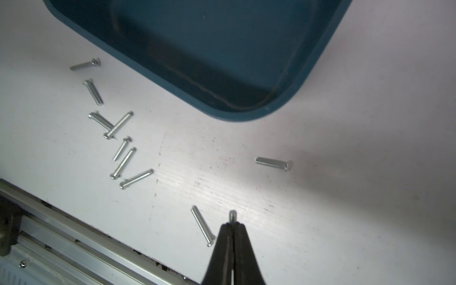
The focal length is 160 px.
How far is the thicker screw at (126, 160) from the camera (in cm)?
20.2
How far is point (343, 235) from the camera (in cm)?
15.9
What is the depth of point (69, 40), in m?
0.213
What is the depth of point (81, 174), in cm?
21.5
